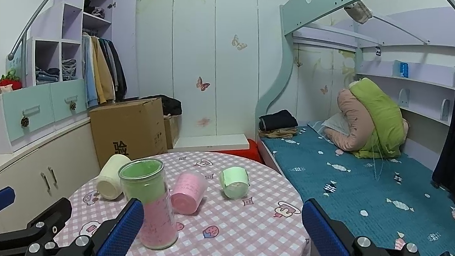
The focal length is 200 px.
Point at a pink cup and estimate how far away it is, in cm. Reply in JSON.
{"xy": [187, 198], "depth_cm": 34.4}
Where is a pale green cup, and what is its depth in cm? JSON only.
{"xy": [235, 182], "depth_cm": 38.3}
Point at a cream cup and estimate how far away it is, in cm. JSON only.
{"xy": [111, 178], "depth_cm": 38.1}
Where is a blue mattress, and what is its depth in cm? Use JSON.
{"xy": [365, 189], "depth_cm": 81.4}
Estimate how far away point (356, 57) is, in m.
1.619
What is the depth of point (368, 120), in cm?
111.5
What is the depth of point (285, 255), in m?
0.252
